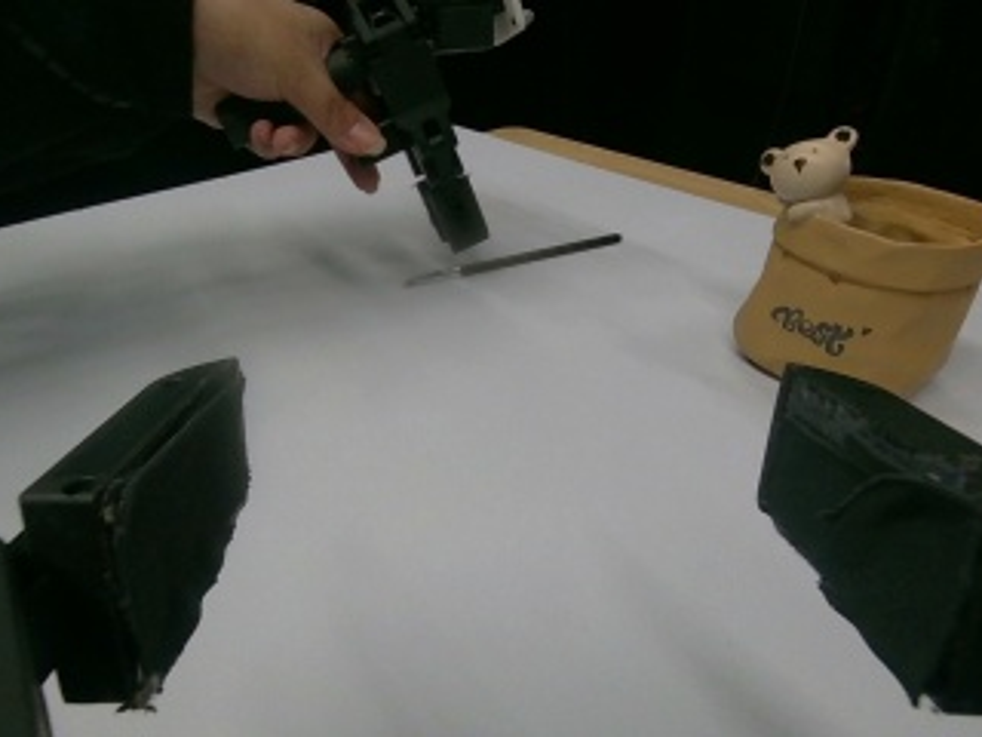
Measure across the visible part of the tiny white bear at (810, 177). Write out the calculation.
Actual size ≈ 2.9 cm
Edges: (810, 139), (810, 216)
Size in pixels = 216 - 139 = 77 px
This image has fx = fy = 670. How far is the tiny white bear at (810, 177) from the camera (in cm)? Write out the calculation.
Distance from the camera = focal length × actual size / size in pixels = 670 × 2.9 / 77 = 25.2 cm
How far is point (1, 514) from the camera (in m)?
0.262
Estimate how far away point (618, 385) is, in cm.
30.6
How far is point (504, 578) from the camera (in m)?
0.221
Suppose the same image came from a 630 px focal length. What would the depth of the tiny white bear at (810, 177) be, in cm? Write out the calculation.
Distance from the camera = focal length × actual size / size in pixels = 630 × 2.9 / 77 = 23.7 cm
